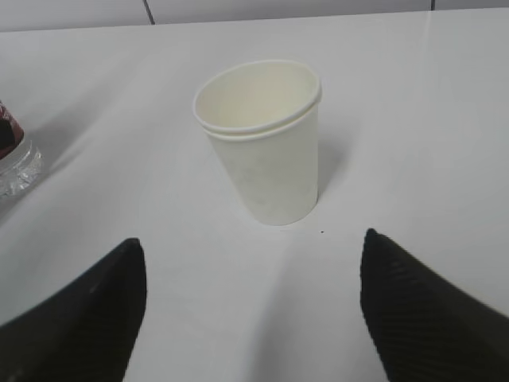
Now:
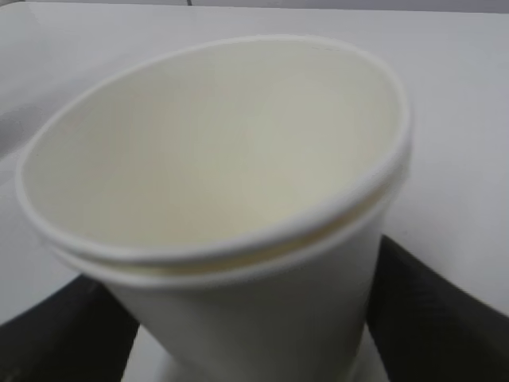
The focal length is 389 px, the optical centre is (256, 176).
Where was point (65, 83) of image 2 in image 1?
[85, 94]
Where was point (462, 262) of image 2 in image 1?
[354, 143]
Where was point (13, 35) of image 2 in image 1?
[4, 62]
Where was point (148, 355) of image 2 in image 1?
[222, 206]
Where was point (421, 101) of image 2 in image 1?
[330, 74]
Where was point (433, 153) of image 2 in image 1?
[338, 100]
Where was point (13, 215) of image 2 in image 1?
[106, 172]
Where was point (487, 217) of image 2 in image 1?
[365, 124]
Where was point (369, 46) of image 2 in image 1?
[295, 43]
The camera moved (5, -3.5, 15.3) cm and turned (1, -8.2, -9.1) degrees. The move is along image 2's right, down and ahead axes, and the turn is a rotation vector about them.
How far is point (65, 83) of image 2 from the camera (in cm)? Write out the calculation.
Match in image 1: (85, 94)
Lens distortion: small
Corrected for the turn = (85, 94) rotated by (-1, 8.2, 9.1) degrees = (162, 84)
Shift in x = 162 - 65 = 97 px
Pixels from centre = 162 - 256 = -94 px
Depth = (focal length * move right - pixels from centre * move ahead) / shift = (389 * 5 - (-94) * 15.3) / 97 = (1945 - (-1438.2)) / 97 = 3383.2 / 97 = 34.9 cm
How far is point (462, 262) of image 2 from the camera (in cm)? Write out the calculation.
Match in image 1: (354, 143)
Lens distortion: small
Corrected for the turn = (354, 143) rotated by (-1, 8.2, 9.1) degrees = (419, 170)
Shift in y = 170 - 262 = -92 px
Pixels from centre = 170 - 176 = -6 px
Depth = (focal length * move down - pixels from centre * move ahead) / shift = (389 * (-3.5) - (-6) * 15.3) / (-92) = (-1361.5 - (-91.8)) / (-92) = -1269.7 / (-92) = 13.8 cm
